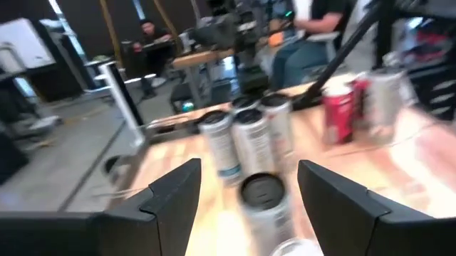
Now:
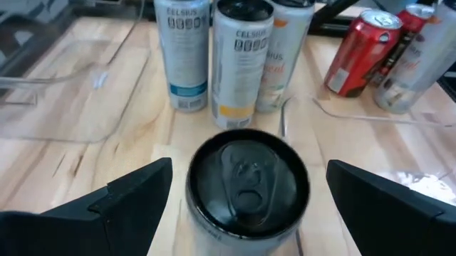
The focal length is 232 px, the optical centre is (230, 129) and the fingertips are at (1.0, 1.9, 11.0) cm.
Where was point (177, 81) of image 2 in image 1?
[221, 167]
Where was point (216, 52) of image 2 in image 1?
[240, 143]
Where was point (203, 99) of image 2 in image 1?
[240, 175]
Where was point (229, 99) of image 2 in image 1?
[256, 168]
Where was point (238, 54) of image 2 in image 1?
[252, 140]
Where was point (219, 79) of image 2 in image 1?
[246, 158]
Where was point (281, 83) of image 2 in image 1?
[287, 149]
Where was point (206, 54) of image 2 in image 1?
[235, 146]
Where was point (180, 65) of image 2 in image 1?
[222, 156]
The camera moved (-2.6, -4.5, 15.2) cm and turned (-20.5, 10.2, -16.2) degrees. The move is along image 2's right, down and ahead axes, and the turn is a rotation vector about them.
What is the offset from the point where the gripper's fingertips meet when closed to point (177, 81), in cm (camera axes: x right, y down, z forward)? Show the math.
Same point in image 1: (221, 167)
Lens distortion: small
With the camera's turn undone = (221, 167) rotated by (20.5, -10.2, 16.2) degrees = (180, 74)
Shift in y = 74 - 81 = -7 px, too small to triangulate
Estimated depth: about 28.8 cm
Right of the camera = (x - centre x) * depth / focal length = (177 - 230) * 28.8 / 232 = -6.6 cm
Down from the camera = (y - centre y) * depth / focal length = (81 - 129) * 28.8 / 232 = -6.0 cm
From the fingertips = (right, down, depth) - fingertips = (-6.6, -6.0, 28.8) - (1.0, 1.9, 11.0) = (-7.6, -7.9, 17.8) cm
Between the fingers? no
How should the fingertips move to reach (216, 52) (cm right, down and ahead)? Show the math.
Same point in image 1: (240, 143)
Lens distortion: small
With the camera's turn undone = (240, 143) rotated by (20.5, -10.2, 16.2) degrees = (206, 55)
Shift in x = 206 - 216 = -10 px
Pixels from centre = 206 - 230 = -24 px
Depth = (focal length * move right - pixels from centre * move ahead) / shift = (232 * (-2.6) - (-24) * 15.2) / (-10) = (-603.2 - (-364.8)) / (-10) = -238.4 / (-10) = 23.8 cm
Right of the camera = (x - centre x) * depth / focal length = (216 - 230) * 23.8 / 232 = -1.4 cm
Down from the camera = (y - centre y) * depth / focal length = (52 - 129) * 23.8 / 232 = -7.9 cm
From the fingertips = (right, down, depth) - fingertips = (-1.4, -7.9, 23.8) - (1.0, 1.9, 11.0) = (-2.4, -9.8, 12.8) cm
Between the fingers? no
